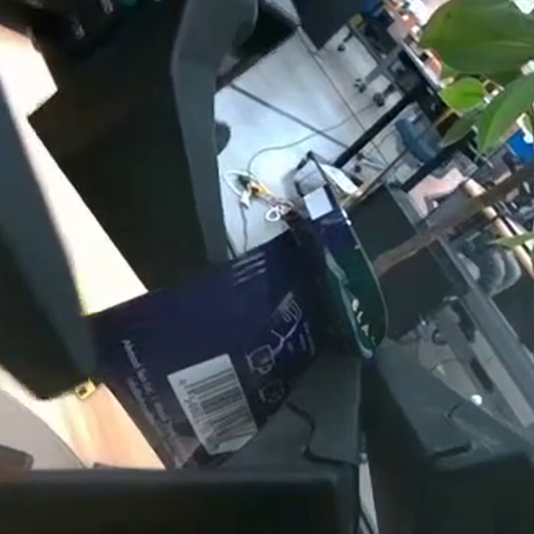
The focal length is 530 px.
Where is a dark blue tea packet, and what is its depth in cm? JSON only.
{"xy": [216, 364], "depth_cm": 10.1}
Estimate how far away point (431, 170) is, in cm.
324.9
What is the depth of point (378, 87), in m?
5.394
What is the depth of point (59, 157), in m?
0.128
